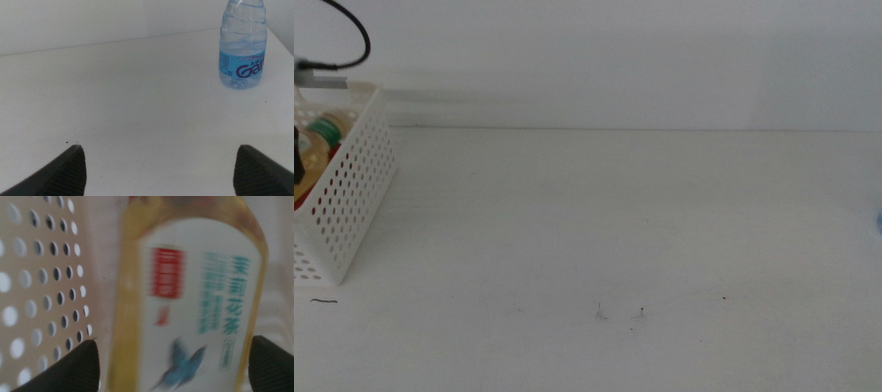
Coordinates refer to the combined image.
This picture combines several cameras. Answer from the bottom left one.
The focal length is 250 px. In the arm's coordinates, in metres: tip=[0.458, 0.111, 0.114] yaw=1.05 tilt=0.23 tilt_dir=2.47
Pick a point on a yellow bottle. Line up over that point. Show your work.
Yellow bottle: pixel (189, 299)
Going straight down, the gripper lands at: (173, 356)
Offset right in the picture ≈ 0.009 m
Offset up in the picture ≈ 0.028 m
Picture right, in the arm's axes = (cos(yaw), sin(yaw)) = (cos(1.05), sin(1.05)) = (0.498, 0.867)
Picture up, in the arm's axes = (-sin(yaw), cos(yaw)) = (-0.867, 0.498)
Move = offset right * picture right + offset up * picture up = 0.009 * (0.498, 0.867) + 0.028 * (-0.867, 0.498) = (-0.020, 0.022) m
Target = tip + move = (0.458, 0.111) + (-0.020, 0.022) = (0.438, 0.133) m
Distance to move = sqrt((-0.020)^2 + 0.022^2) = 0.030 m
Lined up before the move (within 0.02 m)? 0.030 >= 0.02, so no
